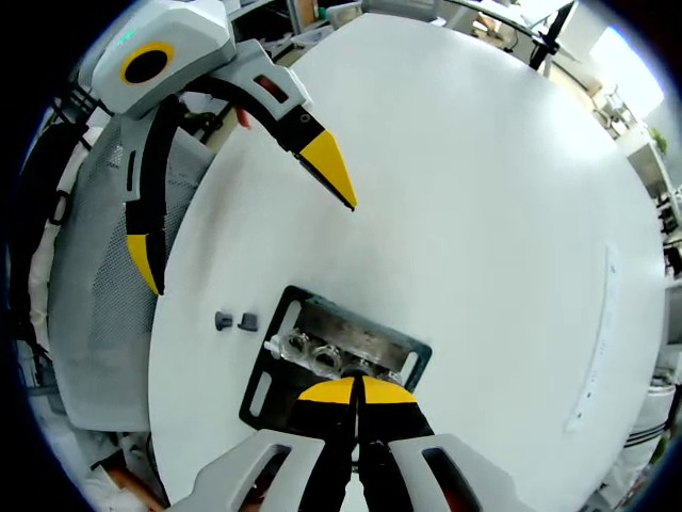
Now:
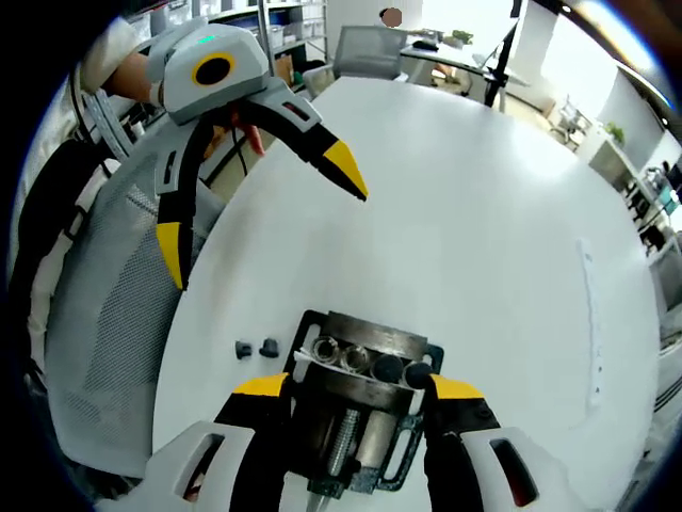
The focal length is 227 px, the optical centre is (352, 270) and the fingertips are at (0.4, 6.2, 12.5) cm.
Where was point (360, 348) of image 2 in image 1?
[333, 349]
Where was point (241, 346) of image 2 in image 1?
[221, 318]
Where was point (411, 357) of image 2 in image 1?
[389, 366]
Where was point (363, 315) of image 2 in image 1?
[352, 302]
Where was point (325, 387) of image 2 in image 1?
[289, 380]
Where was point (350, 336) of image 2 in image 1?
[325, 333]
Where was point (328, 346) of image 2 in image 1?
[300, 341]
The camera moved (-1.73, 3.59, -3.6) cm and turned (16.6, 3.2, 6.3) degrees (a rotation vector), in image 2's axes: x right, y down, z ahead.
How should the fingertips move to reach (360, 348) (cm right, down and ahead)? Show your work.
Same point in image 1: (333, 349)
Lens distortion: small
Corrected for the turn = (333, 349) rotated by (-16.6, -3.2, -6.3) degrees = (330, 437)
Disparity in y = 437 - 348 = 89 px
Pixels from centre = 437 - 270 = 167 px
Depth = (focal length * move down - pixels from centre * move ahead) / disparity = (227 * 3.59 - 167 * (-3.6)) / 89 = (814.93 - (-601.2)) / 89 = 1416.13 / 89 = 15.9 cm
Right of the camera ~ 0.6 cm
Down from the camera ~ 5.7 cm
From the fingertips = (right, down, depth) - fingertips = (0.6, 5.7, 15.9) - (0.4, 6.2, 12.5) = (0.2, -0.5, 3.4) cm
Is that point where the fingertips would close? no
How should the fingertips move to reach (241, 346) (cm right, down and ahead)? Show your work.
Same point in image 1: (221, 318)
Lens distortion: large, but it mostly cancels out here
Corrected for the turn = (221, 318) rotated by (-16.6, -3.2, -6.3) degrees = (196, 415)
Disparity in y = 415 - 346 = 69 px
Pixels from centre = 415 - 270 = 145 px
Depth = (focal length * move down - pixels from centre * move ahead) / disparity = (227 * 3.59 - 145 * (-3.6)) / 69 = (814.93 - (-522)) / 69 = 1336.93 / 69 = 19.4 cm
Right of the camera ~ -10.8 cm
Down from the camera ~ 7.4 cm
From the fingertips = (right, down, depth) - fingertips = (-10.8, 7.4, 19.4) - (0.4, 6.2, 12.5) = (-11.2, 1.2, 6.9) cm
Is that point where the fingertips would close? no
